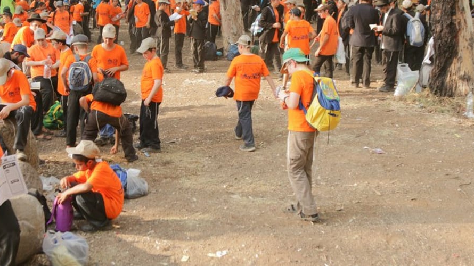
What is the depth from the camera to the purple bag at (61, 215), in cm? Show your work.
Edges: (64, 201), (64, 232)
Real span across the view ≈ 29.0 cm
Span in the image = 232 - 201 = 31 px
Focal length ≈ 610 px
Depth = focal length · real span / span in the image = 610 · 29.0 / 31 = 570.6 cm
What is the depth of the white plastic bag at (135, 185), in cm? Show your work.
Edges: (134, 168), (134, 198)
Real span across the view ≈ 33.8 cm
Span in the image = 198 - 168 = 30 px
Depth = focal length · real span / span in the image = 610 · 33.8 / 30 = 687.3 cm
